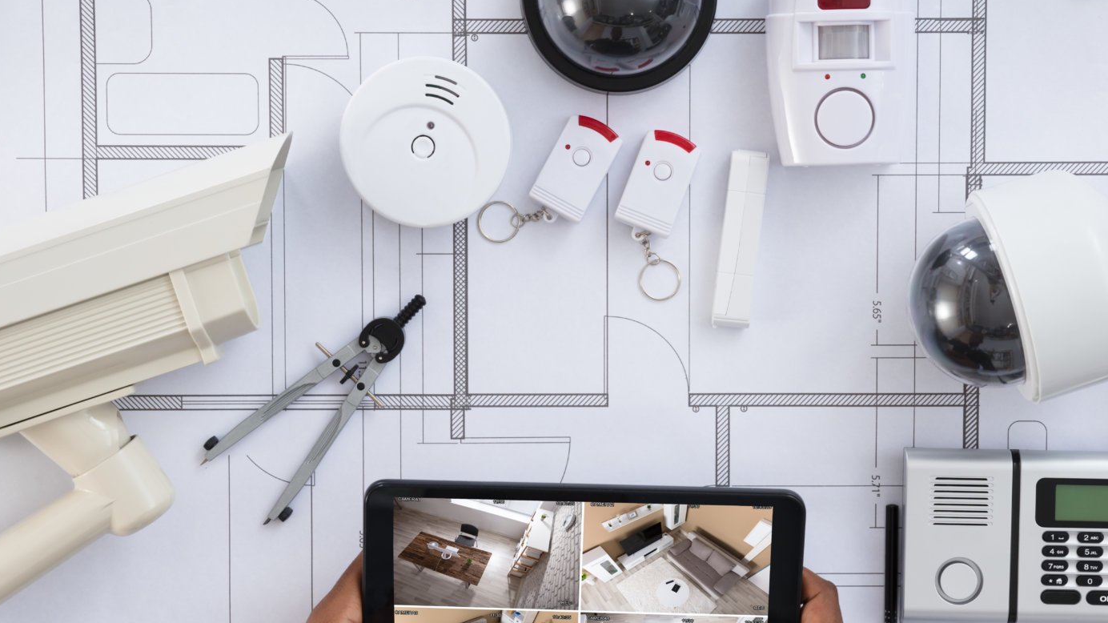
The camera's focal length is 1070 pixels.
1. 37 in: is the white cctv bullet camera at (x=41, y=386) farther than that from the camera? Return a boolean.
False
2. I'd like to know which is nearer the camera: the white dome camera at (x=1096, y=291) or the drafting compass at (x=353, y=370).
white dome camera
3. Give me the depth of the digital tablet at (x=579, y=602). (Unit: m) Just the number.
0.604
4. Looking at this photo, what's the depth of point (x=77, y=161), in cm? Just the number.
64.2
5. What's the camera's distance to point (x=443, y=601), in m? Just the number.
0.607
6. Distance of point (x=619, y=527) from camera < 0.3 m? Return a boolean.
False
